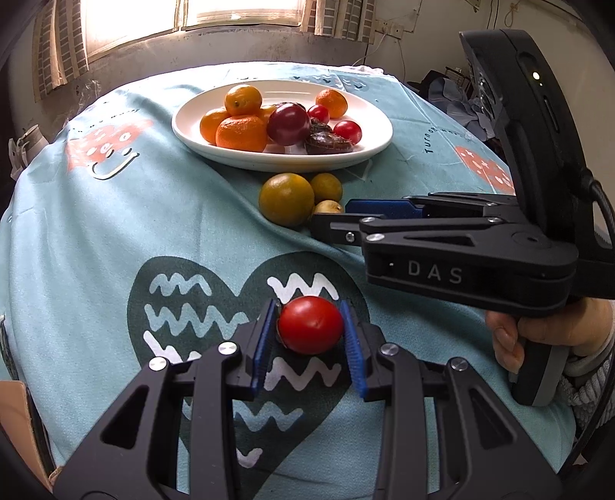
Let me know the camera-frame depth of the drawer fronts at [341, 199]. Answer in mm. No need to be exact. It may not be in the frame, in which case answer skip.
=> skip
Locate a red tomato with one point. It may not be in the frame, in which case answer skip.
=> [309, 325]
